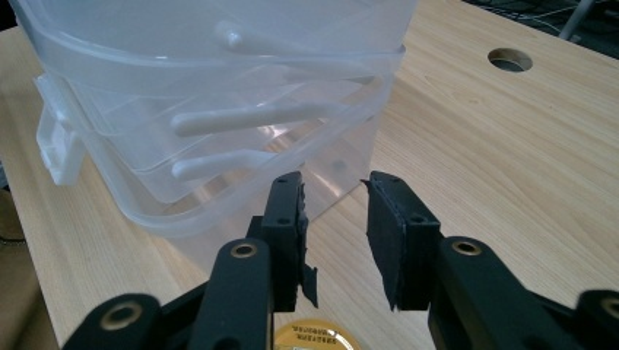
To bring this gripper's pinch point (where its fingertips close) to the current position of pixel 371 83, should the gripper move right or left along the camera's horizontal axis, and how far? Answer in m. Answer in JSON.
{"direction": "right", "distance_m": 0.030}

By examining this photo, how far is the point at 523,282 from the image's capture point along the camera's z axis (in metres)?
0.227

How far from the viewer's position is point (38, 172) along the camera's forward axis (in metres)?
0.312

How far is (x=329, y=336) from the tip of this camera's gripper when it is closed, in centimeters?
12.1

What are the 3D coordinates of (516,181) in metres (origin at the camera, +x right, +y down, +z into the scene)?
(0.183, 0.006, 0.278)

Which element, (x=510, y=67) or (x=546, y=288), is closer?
(x=546, y=288)

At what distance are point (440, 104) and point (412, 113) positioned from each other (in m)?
0.034

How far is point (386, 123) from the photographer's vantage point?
0.328 m

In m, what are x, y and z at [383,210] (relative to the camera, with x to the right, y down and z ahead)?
(0.021, 0.010, 0.088)

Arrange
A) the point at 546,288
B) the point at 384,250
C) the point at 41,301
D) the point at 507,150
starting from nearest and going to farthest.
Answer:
the point at 384,250 < the point at 546,288 < the point at 41,301 < the point at 507,150

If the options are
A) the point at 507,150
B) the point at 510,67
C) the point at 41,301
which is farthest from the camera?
the point at 510,67

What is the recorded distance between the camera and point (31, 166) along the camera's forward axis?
317mm

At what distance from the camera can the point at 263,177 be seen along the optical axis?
17.1 centimetres

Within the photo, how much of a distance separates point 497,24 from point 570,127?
0.197m

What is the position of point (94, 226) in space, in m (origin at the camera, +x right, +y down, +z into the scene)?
(-0.185, 0.045, 0.271)

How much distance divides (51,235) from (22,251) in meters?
0.046

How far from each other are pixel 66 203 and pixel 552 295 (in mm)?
402

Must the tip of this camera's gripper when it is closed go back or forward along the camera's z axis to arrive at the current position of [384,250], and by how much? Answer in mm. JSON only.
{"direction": "back", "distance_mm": 26}

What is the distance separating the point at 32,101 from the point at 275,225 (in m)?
0.458

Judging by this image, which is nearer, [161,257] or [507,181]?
[161,257]

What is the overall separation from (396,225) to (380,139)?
24.8 cm

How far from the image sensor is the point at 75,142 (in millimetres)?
215

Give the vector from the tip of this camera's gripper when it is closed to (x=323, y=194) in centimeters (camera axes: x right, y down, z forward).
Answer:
(0.3, 1.0, 15.0)

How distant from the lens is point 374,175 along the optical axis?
0.103 m

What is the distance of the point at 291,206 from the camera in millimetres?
84

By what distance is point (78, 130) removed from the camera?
0.206 metres
